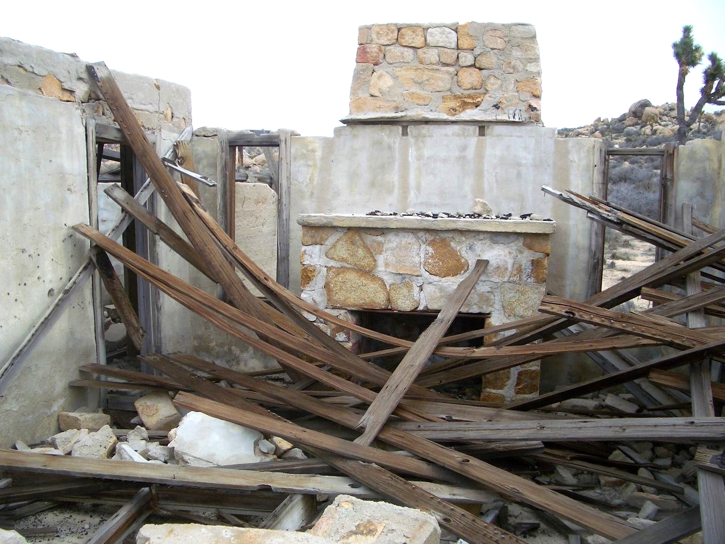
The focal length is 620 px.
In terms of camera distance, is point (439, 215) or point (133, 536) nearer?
point (133, 536)

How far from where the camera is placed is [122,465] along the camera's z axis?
10.5 feet

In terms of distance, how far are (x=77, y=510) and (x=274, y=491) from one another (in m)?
1.19

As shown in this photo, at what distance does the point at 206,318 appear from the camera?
4.27 m

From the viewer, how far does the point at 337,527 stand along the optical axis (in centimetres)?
217

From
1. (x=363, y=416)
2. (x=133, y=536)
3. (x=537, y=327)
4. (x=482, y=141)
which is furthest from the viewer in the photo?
(x=482, y=141)

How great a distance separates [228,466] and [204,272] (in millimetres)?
1784

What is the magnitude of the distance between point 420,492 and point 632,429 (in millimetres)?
1117

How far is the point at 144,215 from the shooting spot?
477cm

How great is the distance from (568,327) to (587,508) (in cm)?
260

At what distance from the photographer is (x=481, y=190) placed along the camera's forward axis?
5.71 metres

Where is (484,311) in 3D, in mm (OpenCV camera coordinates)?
(940, 307, 4766)

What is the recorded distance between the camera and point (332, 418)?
3.86 meters

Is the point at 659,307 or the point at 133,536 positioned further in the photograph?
the point at 659,307

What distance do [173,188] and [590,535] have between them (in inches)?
144

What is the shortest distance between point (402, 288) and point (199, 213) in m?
1.70

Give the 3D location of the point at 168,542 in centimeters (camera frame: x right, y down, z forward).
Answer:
(-66, 92, 210)

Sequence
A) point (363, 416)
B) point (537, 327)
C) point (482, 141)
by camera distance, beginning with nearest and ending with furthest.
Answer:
1. point (363, 416)
2. point (537, 327)
3. point (482, 141)

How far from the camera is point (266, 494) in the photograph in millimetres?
3232

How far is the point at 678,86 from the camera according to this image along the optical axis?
741 inches

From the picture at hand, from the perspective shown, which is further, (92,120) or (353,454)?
(92,120)

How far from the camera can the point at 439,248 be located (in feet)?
15.5

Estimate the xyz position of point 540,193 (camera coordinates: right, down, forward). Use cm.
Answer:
(161, -71, 562)
